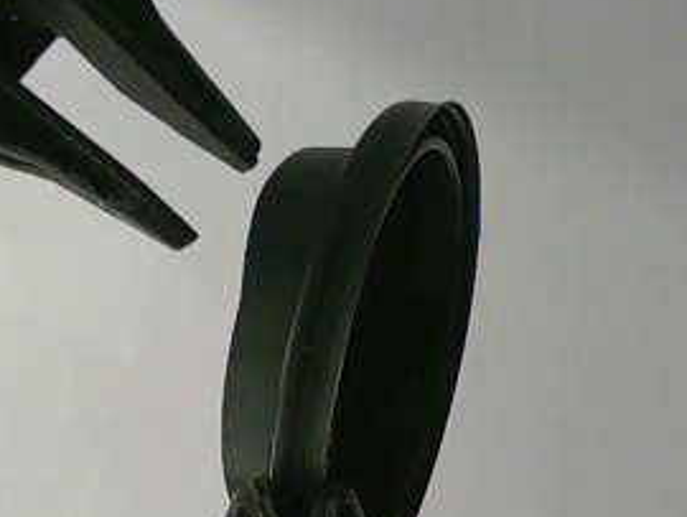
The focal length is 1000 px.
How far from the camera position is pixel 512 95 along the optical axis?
680mm

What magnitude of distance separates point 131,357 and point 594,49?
0.384 m

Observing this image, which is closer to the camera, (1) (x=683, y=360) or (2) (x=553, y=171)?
(1) (x=683, y=360)

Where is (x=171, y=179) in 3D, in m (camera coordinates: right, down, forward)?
(-0.125, -0.056, 0.734)

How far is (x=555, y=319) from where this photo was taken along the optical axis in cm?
65.2

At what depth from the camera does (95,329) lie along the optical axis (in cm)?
74.2

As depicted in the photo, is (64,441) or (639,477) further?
(64,441)

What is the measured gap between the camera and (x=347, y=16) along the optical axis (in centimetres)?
73.2

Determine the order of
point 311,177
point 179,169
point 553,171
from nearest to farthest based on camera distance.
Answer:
point 311,177, point 553,171, point 179,169

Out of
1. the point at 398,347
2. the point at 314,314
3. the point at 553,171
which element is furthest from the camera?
the point at 553,171

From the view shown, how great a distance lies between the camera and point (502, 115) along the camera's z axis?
2.237ft

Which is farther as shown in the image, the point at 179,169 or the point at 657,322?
the point at 179,169

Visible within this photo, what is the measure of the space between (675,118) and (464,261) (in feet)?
1.581

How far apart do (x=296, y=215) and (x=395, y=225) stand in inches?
1.81

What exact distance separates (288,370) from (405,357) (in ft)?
0.234

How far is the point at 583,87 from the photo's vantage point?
26.08 inches

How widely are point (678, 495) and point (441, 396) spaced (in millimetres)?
460

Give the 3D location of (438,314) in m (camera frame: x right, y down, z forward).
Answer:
(0.019, 0.012, 0.203)

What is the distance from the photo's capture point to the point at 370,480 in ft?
0.636

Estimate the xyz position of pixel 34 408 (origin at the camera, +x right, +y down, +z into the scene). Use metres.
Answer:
(-0.239, 0.116, 0.756)

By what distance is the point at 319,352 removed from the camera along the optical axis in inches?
5.33

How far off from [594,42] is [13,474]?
1.729 ft

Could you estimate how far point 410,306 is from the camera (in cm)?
20.2
